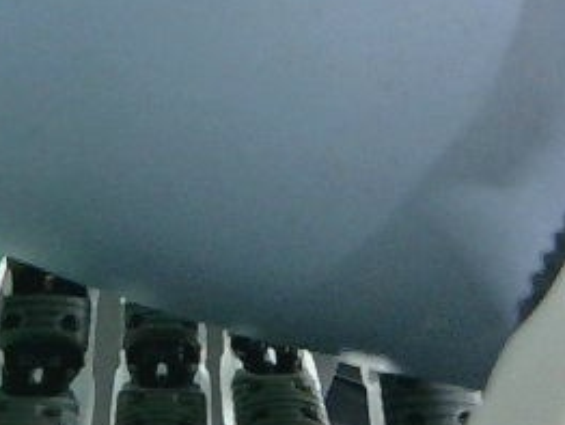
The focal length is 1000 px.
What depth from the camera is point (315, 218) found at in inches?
4.37

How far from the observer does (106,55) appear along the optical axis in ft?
0.359

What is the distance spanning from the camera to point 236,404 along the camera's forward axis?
19.6 cm

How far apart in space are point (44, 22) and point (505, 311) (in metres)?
0.061

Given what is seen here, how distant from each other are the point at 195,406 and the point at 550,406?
11.2 centimetres

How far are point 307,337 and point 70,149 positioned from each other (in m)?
0.037

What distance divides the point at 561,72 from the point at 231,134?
1.37 inches

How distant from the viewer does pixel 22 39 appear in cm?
11.4

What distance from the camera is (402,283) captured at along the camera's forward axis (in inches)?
4.47

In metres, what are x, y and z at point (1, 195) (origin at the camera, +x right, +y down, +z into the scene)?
(-0.035, -0.002, 0.123)

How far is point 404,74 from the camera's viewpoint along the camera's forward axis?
10.6cm

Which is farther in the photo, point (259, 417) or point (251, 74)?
point (259, 417)

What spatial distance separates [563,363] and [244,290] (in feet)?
0.153

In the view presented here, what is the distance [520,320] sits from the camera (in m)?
0.098

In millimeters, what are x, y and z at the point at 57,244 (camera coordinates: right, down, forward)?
(-28, 4, 124)

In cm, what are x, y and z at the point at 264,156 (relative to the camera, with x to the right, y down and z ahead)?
(-0.2, -0.6, 10.9)

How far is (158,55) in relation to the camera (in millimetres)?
108

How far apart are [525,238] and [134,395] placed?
9.5 centimetres

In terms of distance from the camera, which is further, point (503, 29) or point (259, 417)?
point (259, 417)

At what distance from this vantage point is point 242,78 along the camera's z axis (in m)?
0.107
